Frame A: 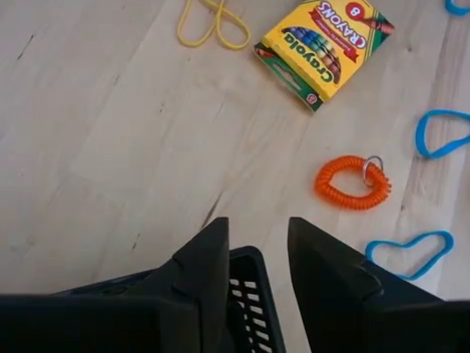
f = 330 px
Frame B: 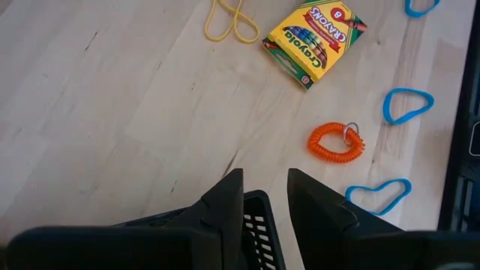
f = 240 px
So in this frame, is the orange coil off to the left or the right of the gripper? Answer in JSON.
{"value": "right"}
